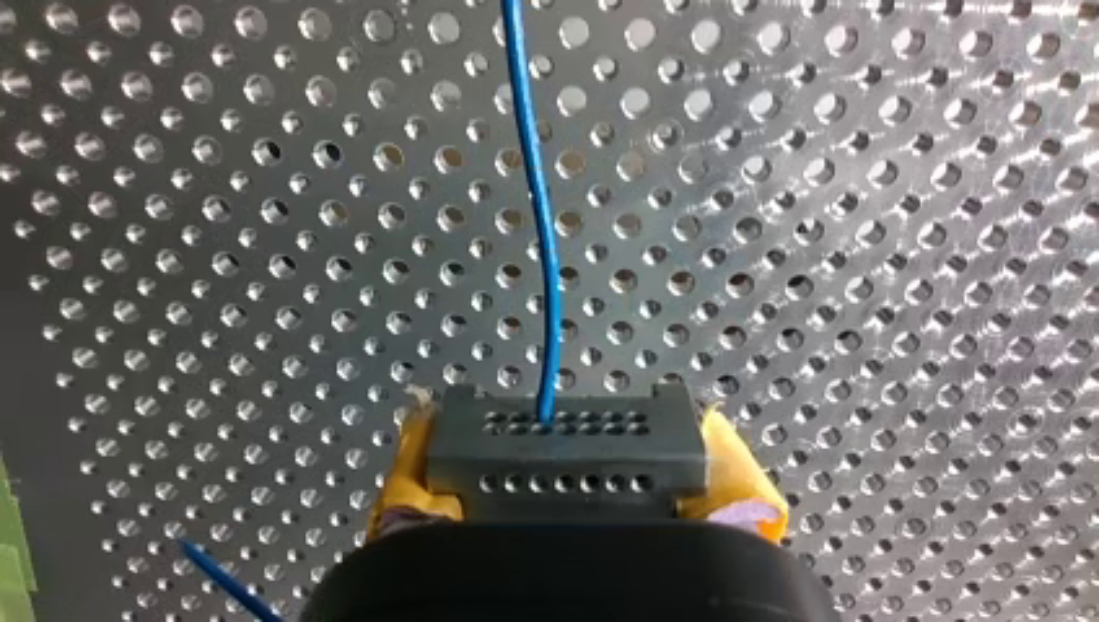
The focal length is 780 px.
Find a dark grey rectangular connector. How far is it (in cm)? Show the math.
Pixel: (605, 465)
Edges: (428, 455), (703, 451)
Span in the image = √((703 − 428)² + (455 − 451)²) = 275 px
True span ≈ 4.1 cm
Distance from the camera = focal length × true span / span in the image = 780 × 4.1 / 275 = 11.6 cm
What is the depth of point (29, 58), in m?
0.25
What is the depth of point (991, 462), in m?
0.30
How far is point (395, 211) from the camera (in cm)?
27.0
